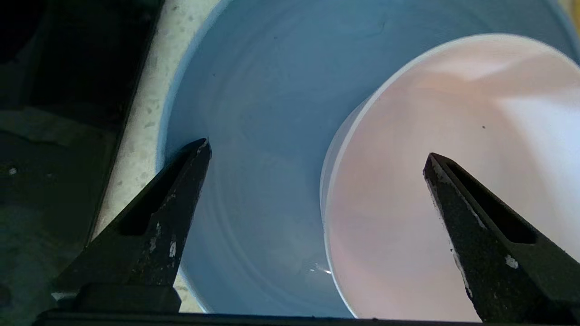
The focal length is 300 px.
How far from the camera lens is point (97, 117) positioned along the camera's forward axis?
136 millimetres

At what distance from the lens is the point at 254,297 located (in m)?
0.155

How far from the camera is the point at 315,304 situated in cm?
16.3

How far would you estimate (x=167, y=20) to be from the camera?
138 millimetres

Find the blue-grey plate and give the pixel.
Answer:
[253,149]

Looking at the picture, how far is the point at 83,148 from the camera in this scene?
5.34 inches

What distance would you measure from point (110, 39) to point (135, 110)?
0.109 ft

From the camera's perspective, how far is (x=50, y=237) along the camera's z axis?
0.135 m

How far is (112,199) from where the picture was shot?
142mm

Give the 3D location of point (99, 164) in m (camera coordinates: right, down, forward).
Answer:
(-0.090, -0.001, 0.138)

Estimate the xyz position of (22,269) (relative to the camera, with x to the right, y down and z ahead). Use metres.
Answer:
(-0.121, 0.046, 0.133)

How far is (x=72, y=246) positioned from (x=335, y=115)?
0.144m

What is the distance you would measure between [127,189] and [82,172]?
0.021 meters

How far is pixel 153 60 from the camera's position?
140mm
